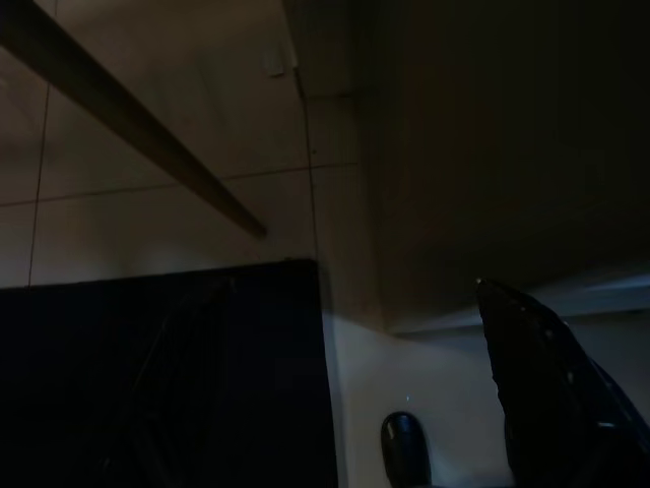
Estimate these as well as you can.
Checking: how far is the spot at (53, 24) from the spot at (519, 306)? I need it in m. Use a full sentence.
The vector from the spot at (53, 24) to the spot at (519, 306) has a length of 0.225 m.
I want to know how far the spot at (346, 400) is from the camera. I need it in m. Tell me briefly.
The depth of the spot at (346, 400) is 0.630 m.
Between the spot at (510, 311) and the spot at (443, 463), which is nearer the lens? Use a full sentence.
Depth-wise, of the spot at (443, 463) and the spot at (510, 311), the nearer is the spot at (510, 311).
closer one? the spot at (519, 306) / the spot at (150, 460)
Use a full sentence.
Comparing how far the spot at (519, 306) and the spot at (150, 460) are from the camera, the nearer is the spot at (150, 460).
Find the distance between the spot at (320, 375) and the camera. I need it in m. Tell me briefly.
The depth of the spot at (320, 375) is 0.630 m.
